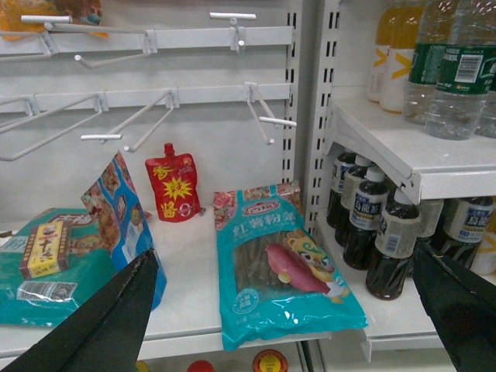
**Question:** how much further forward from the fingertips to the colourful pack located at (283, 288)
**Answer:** approximately 25.3 centimetres

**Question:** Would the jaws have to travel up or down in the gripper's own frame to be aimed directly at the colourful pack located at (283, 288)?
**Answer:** down

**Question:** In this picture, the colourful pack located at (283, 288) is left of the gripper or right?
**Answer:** right

